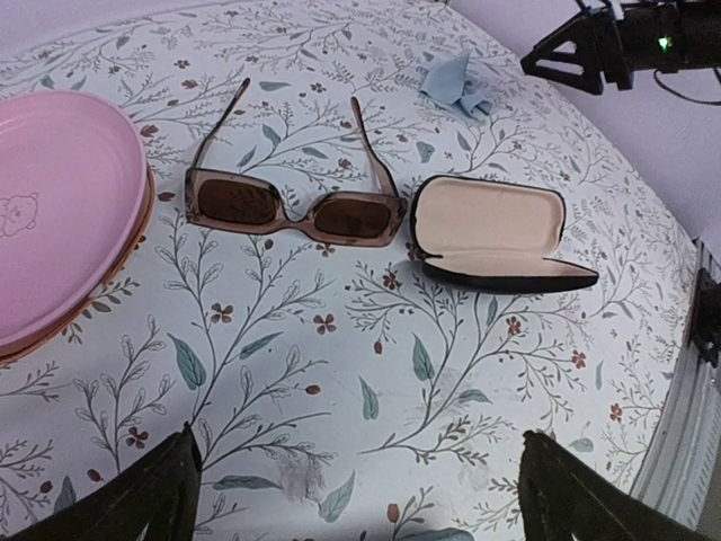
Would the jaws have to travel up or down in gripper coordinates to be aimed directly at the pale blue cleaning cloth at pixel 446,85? For pointing at the pale blue cleaning cloth at pixel 446,85, the required vertical shift in gripper coordinates is up.
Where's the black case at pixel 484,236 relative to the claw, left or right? Right, no doubt.
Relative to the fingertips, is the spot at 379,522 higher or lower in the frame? The spot at 379,522 is lower in the frame.
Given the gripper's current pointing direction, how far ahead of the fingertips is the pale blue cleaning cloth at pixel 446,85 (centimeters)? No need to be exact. Roughly 40 centimeters.
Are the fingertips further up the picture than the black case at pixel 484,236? No.
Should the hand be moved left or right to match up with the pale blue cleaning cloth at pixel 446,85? It's right for the pale blue cleaning cloth at pixel 446,85.
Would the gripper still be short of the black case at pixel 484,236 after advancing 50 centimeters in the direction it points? No.
